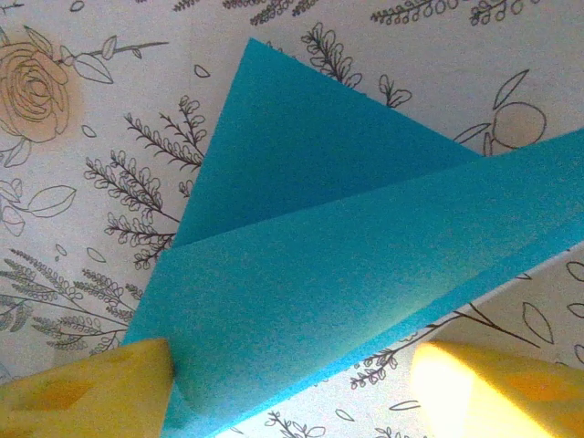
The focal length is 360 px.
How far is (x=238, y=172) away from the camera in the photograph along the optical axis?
8.5 centimetres

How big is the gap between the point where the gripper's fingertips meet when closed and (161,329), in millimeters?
38

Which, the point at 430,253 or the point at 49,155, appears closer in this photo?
the point at 430,253

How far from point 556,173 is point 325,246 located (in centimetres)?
4.4

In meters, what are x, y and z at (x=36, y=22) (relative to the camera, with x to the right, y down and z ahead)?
(-0.066, -0.050, 0.090)

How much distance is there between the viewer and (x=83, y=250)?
0.108 m

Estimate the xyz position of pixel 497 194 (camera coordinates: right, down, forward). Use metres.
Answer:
(0.036, -0.004, 0.063)

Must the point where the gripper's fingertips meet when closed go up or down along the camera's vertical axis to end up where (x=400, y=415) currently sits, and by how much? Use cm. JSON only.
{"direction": "down", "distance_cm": 1.8}

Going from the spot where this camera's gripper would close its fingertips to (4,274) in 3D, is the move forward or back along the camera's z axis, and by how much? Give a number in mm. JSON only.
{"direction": "forward", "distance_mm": 27}

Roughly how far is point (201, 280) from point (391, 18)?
7.3 cm

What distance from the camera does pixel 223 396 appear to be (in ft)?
0.302

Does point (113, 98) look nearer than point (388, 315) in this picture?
No

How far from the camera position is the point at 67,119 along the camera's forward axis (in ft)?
0.315

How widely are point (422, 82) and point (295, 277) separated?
0.161ft

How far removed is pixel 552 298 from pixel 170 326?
0.093m

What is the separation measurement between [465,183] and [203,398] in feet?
0.274

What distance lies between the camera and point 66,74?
0.092 meters

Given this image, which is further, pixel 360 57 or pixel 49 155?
pixel 49 155

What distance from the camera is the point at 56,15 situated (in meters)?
0.088

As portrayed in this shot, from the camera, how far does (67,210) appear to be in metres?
0.105

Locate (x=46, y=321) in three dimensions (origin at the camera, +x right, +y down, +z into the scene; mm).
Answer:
(-86, 36, 122)

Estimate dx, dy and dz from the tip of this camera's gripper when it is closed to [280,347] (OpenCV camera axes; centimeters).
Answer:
(-0.4, -0.6, -1.1)

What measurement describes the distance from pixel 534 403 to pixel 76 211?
0.390 feet

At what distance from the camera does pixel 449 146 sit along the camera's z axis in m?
0.071

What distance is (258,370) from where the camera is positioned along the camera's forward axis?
0.282 ft
